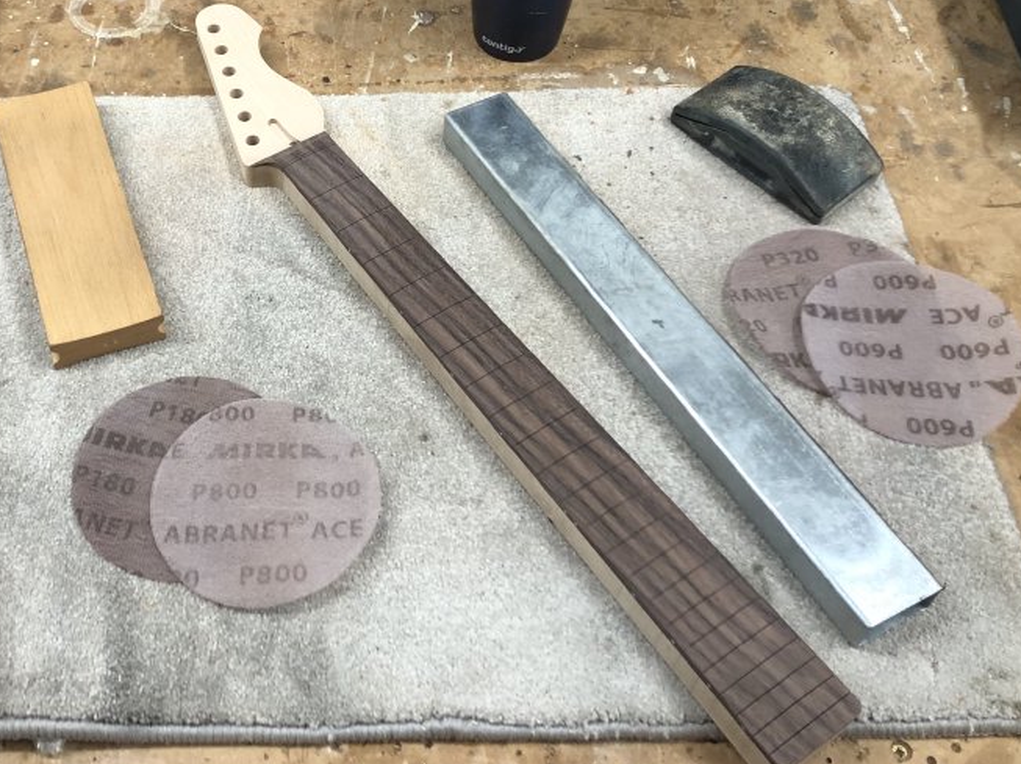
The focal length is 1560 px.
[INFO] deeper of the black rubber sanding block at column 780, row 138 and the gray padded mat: the black rubber sanding block
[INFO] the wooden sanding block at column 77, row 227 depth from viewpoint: 109.5 cm
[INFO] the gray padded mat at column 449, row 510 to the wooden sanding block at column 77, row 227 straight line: 33.0 cm
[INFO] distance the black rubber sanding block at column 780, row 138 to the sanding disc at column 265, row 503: 46.8 cm
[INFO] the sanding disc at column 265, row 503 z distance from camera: 96.4 cm
